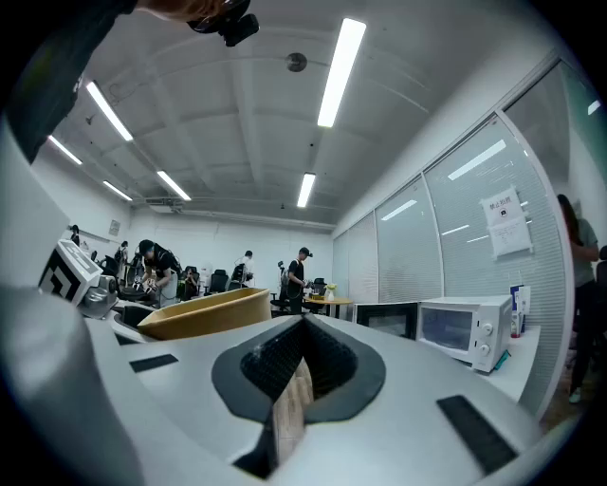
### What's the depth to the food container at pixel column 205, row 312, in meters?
The camera is 0.12 meters from the food container at pixel column 205, row 312.

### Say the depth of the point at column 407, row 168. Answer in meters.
I'd estimate 1.55 meters.

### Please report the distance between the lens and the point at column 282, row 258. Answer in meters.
Estimated at 4.05 meters.

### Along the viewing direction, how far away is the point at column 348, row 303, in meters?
The point at column 348, row 303 sits about 2.32 meters away.

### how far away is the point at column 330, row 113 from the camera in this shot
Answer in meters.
Around 1.23 meters.

